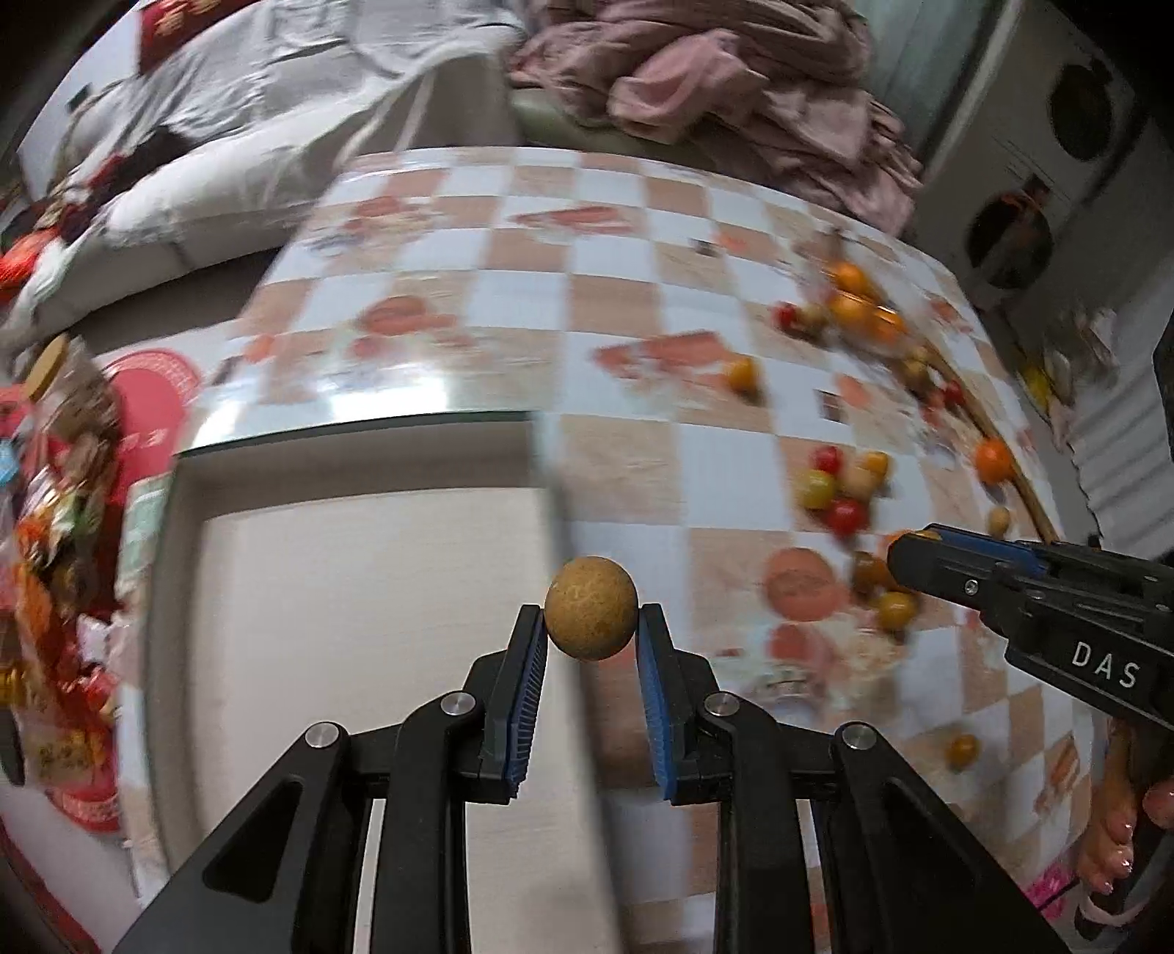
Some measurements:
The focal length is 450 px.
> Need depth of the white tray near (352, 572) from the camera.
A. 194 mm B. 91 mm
A
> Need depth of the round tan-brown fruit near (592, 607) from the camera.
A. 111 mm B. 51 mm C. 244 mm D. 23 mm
A
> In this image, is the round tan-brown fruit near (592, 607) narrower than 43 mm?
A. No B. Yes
B
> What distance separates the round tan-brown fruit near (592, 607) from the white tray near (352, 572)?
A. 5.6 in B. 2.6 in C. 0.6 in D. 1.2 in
A
